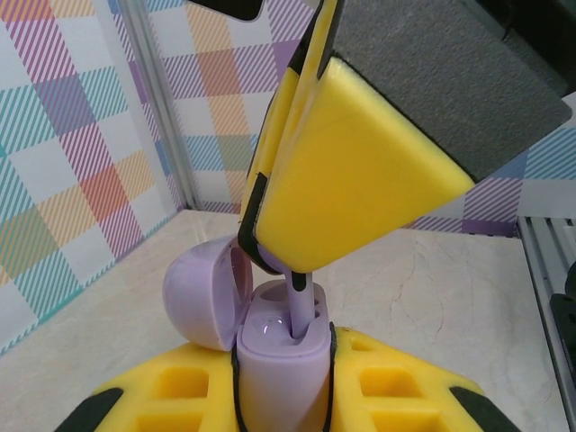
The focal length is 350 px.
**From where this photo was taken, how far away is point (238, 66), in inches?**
28.0 in

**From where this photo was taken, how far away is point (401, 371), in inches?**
2.6 in

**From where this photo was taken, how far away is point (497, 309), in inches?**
18.3 in

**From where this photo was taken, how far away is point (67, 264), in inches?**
25.2 in

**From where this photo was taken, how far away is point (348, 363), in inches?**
2.7 in

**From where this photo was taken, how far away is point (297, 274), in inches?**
3.1 in

